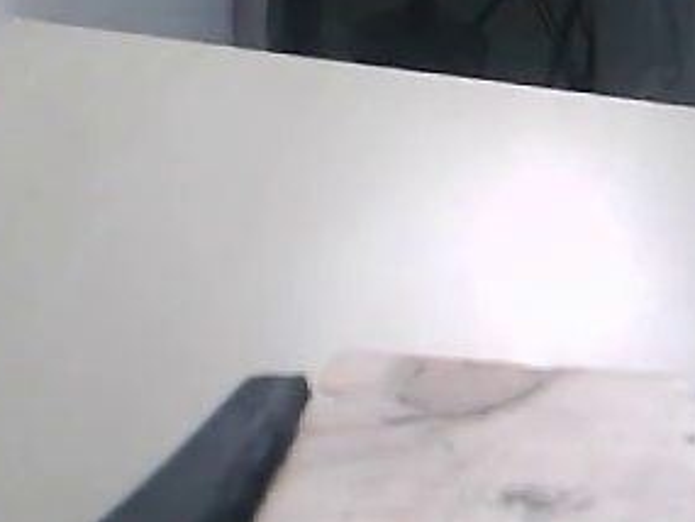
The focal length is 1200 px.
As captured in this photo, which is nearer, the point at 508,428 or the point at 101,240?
the point at 508,428

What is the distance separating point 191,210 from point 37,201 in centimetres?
8.4

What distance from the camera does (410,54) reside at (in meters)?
2.35

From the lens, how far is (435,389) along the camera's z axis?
0.365 ft

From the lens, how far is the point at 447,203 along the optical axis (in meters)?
0.72

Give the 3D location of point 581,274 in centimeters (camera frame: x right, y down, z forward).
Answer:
(12.9, 0.8, 66.0)

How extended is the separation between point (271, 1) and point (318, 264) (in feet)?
3.33

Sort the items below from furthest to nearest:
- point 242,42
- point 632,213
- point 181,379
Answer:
1. point 242,42
2. point 632,213
3. point 181,379

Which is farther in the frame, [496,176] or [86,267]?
[496,176]

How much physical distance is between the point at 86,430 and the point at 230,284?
0.404ft

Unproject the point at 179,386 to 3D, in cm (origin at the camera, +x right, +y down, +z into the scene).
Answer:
(-7.6, 5.7, 57.5)

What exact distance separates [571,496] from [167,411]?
480 mm

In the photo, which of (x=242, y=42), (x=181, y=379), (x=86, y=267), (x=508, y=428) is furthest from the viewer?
(x=242, y=42)

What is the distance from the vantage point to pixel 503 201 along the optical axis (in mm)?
722

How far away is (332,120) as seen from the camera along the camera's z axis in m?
0.80

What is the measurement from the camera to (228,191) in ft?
2.37

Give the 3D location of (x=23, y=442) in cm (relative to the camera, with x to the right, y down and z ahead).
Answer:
(-13.5, 7.5, 54.3)

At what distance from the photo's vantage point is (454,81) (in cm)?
86.6

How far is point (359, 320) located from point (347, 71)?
0.988 ft

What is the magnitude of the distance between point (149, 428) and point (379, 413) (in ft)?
1.50

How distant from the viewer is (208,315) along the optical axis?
62.0 cm

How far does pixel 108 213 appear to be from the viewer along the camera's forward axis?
2.285 feet
